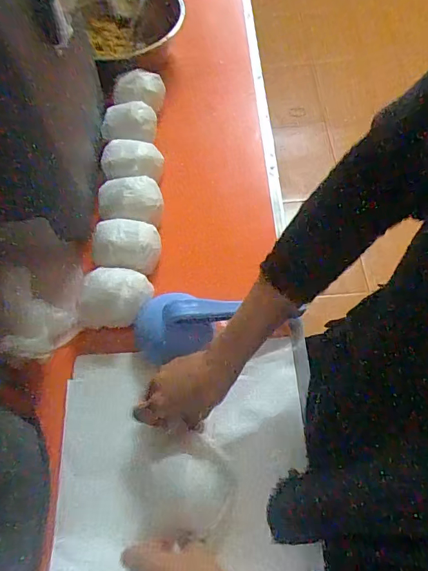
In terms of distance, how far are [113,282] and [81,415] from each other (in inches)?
6.26

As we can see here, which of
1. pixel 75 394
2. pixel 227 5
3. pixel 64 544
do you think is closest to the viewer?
pixel 64 544

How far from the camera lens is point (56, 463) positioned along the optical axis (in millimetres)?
481

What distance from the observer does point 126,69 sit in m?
0.682

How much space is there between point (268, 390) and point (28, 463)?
0.276 meters

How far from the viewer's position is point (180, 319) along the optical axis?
0.487m

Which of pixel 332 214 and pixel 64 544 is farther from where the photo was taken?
pixel 64 544

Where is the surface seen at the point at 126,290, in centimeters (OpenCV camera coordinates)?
(-10.6, 0.6, 52.2)

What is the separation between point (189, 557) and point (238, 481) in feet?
0.292

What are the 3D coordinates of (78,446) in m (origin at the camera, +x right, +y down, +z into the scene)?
(-0.152, 0.180, 0.481)

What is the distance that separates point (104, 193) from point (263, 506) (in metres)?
0.436

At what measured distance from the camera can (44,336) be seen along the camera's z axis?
521 millimetres

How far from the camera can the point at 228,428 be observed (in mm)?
478

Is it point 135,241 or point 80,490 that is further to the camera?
point 135,241

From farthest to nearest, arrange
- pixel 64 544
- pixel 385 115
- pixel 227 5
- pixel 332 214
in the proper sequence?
1. pixel 227 5
2. pixel 64 544
3. pixel 332 214
4. pixel 385 115

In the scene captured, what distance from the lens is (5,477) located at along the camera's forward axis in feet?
1.501

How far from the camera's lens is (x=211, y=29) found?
85.4 centimetres

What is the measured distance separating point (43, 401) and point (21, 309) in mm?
113

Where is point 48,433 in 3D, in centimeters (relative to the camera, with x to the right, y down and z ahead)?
(-18.9, 16.9, 49.1)

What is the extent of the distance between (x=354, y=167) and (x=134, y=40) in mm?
690

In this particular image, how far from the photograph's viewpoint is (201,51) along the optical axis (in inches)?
32.43

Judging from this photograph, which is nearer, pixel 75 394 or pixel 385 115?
pixel 385 115

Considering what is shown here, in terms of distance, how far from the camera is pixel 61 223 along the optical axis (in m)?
0.572
